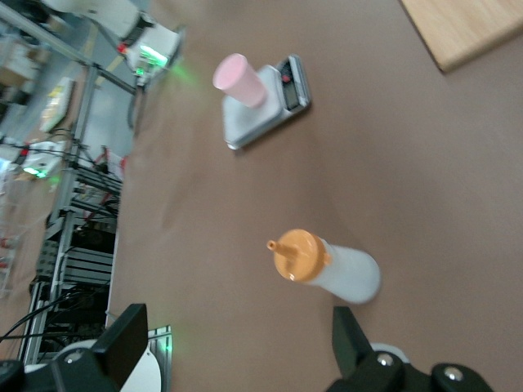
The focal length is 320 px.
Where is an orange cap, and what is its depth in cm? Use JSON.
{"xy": [302, 257], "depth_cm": 31.8}
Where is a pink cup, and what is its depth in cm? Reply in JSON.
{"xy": [234, 77], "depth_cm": 58.1}
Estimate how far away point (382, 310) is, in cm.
40.5
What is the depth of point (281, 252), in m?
0.323
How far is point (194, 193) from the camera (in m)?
0.746
